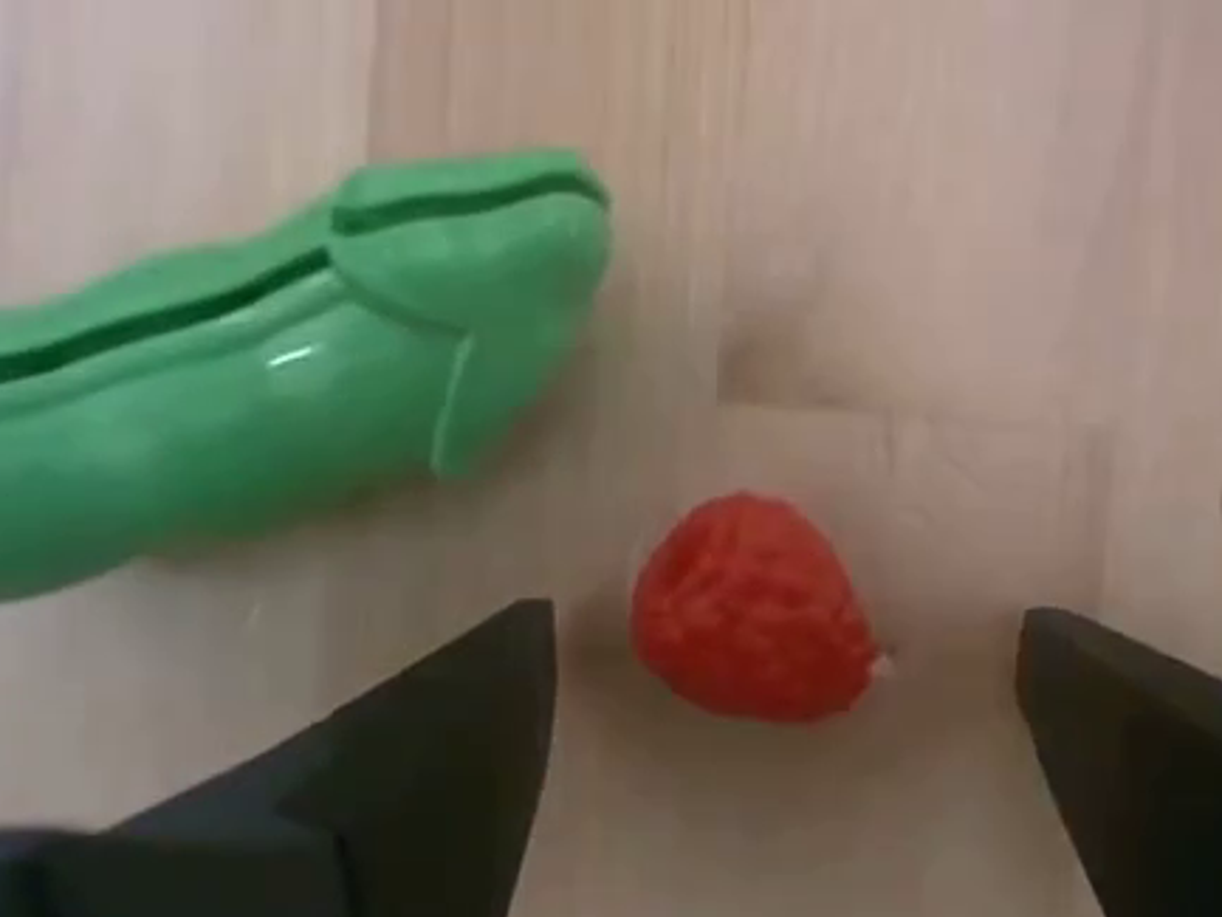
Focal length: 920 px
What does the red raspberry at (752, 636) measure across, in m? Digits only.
0.027
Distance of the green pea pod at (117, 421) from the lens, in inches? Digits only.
3.5
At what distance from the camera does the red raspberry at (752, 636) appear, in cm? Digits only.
9.4
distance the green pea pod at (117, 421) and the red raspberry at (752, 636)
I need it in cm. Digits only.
6.7
